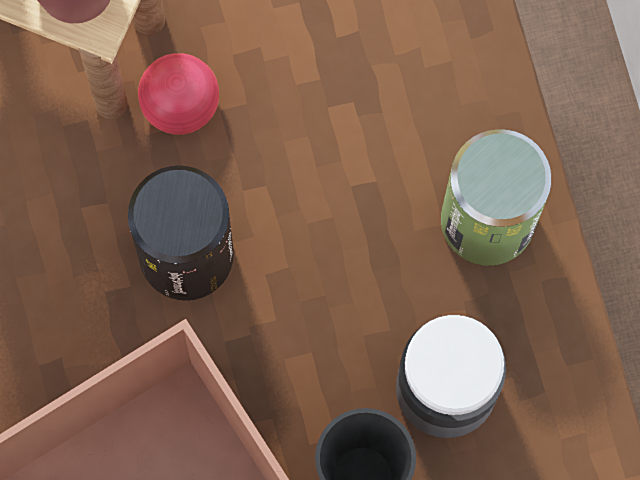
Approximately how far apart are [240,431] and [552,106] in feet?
3.774

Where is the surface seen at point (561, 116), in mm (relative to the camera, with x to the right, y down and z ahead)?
(268, -137, 2679)

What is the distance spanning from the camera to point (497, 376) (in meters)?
1.570

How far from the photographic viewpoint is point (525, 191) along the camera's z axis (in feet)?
5.167

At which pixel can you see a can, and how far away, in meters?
(182,232), 1.567 meters

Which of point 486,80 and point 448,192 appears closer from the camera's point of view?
point 448,192

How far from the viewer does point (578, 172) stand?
2664 mm

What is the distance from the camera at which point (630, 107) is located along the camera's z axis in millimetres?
2682

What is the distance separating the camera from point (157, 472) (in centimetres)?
164.9

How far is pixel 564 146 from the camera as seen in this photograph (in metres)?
2.671

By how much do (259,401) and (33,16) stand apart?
30.8 cm

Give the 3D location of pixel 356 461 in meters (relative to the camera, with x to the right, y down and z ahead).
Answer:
(0.025, 0.152, 1.651)

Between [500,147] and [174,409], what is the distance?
292 mm

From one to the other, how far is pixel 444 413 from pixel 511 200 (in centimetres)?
14.6

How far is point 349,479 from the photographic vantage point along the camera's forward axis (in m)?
1.648

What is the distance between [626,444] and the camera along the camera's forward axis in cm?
166.0

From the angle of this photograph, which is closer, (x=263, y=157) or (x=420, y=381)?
(x=420, y=381)
